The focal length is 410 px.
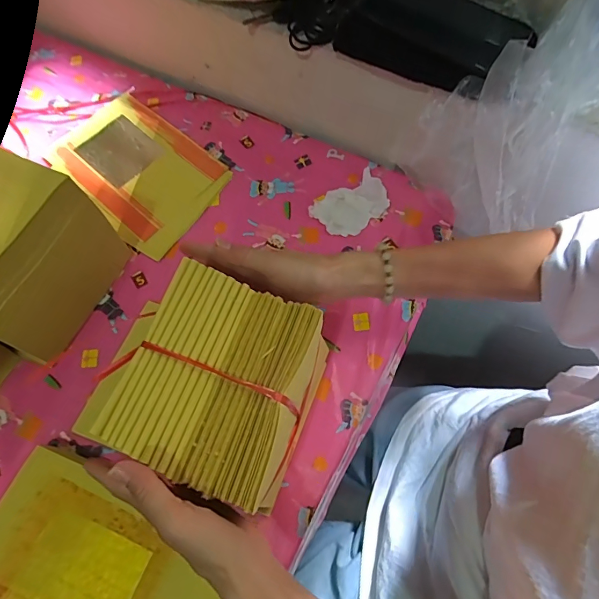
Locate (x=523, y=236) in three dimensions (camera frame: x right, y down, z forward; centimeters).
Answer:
(20.9, -5.8, 38.0)

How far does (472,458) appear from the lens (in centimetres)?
45.5

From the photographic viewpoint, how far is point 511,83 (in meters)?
0.370

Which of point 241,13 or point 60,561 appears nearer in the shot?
point 60,561

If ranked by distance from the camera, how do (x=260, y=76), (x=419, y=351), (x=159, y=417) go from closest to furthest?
1. (x=159, y=417)
2. (x=260, y=76)
3. (x=419, y=351)

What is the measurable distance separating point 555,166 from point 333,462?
1.238 feet

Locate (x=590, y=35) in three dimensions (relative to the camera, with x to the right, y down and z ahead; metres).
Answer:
(0.243, -0.220, 0.341)

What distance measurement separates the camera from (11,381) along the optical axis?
459 millimetres

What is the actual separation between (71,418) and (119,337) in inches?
3.87

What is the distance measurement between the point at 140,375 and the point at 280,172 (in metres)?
0.345

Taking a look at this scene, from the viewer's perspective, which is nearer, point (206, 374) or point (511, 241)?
point (206, 374)

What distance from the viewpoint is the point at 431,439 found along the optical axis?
54.1 centimetres

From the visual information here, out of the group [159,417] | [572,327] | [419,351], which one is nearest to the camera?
[159,417]

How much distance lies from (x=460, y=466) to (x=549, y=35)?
44.8cm

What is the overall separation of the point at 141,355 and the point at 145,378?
1.9cm

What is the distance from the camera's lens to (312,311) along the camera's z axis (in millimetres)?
345

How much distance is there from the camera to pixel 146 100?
62.0 centimetres

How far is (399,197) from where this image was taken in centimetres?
52.2

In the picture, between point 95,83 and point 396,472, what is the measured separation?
0.743 m

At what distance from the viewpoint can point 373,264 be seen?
1.238ft

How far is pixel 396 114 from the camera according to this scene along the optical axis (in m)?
0.499

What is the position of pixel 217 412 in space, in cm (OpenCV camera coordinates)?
(-6.4, 8.8, 31.9)
